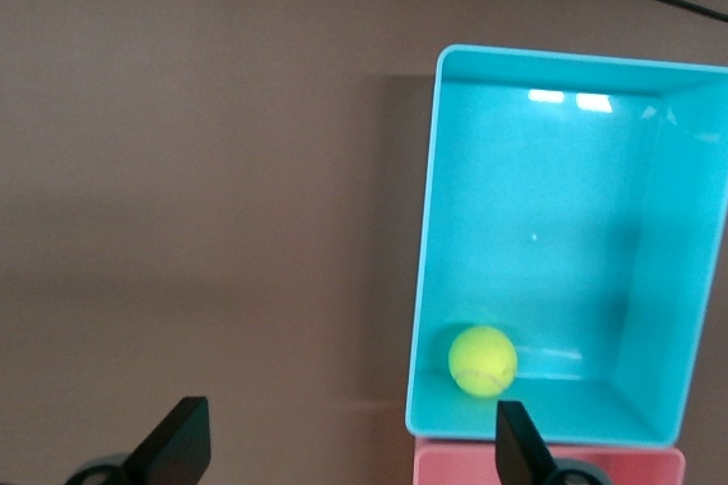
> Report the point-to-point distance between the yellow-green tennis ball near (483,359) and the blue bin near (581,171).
8.1 inches
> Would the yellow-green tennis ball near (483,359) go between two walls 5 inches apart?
yep
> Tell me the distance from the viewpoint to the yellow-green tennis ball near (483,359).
17.8 inches
